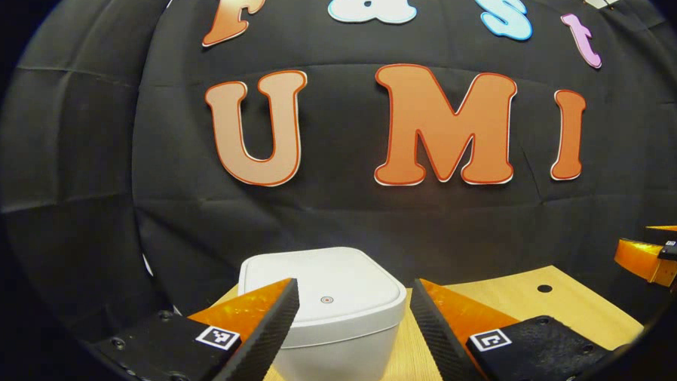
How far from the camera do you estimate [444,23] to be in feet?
1.477

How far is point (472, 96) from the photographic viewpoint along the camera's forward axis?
48.4cm

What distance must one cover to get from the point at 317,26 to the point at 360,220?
60.5 centimetres

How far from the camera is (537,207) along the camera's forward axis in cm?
55.8

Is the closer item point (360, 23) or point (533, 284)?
point (360, 23)

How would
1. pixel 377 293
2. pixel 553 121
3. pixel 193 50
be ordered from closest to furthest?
1. pixel 377 293
2. pixel 553 121
3. pixel 193 50

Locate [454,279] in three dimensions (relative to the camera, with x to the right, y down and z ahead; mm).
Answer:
(365, 335, 669)

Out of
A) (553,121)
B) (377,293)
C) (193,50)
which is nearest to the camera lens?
(377,293)

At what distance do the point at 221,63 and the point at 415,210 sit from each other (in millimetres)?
717

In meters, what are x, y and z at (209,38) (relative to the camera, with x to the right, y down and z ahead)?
(-0.416, -0.519, 0.529)

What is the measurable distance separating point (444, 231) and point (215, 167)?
0.688m

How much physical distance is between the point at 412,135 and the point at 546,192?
499 millimetres

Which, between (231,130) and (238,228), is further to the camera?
(238,228)

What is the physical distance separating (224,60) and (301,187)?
18.80 inches

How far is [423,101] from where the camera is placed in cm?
50.2

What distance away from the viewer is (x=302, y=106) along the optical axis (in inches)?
21.65

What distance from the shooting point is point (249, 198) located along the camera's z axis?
2.206ft

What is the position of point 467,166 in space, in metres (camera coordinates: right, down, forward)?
(0.318, -0.064, 0.536)

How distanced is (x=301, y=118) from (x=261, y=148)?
0.460ft

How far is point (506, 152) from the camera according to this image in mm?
513

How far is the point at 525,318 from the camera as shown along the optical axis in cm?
42.9

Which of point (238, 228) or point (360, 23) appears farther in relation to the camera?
point (238, 228)

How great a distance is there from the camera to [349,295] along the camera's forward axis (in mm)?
294
